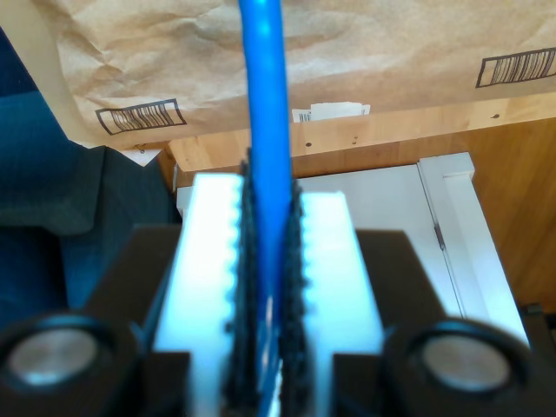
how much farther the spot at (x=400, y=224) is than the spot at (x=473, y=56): 1530 millimetres.
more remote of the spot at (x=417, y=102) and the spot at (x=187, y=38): The spot at (x=417, y=102).
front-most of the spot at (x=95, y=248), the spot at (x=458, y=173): The spot at (x=95, y=248).
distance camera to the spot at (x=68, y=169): 1065 millimetres.
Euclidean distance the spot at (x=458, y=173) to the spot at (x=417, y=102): 1678 millimetres.
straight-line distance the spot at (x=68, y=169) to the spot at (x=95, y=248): 199 millimetres.
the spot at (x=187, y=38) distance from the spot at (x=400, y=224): 1654 millimetres.
